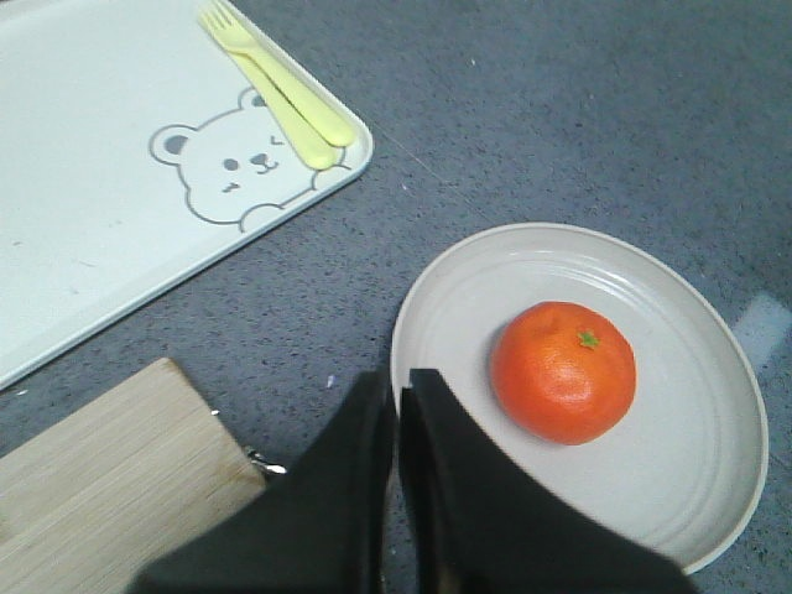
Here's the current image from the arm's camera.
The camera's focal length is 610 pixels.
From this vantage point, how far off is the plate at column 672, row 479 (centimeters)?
32.0
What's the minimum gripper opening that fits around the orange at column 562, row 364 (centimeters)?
6.8
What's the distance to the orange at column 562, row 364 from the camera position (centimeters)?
28.6
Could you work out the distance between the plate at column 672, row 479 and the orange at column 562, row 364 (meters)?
0.099
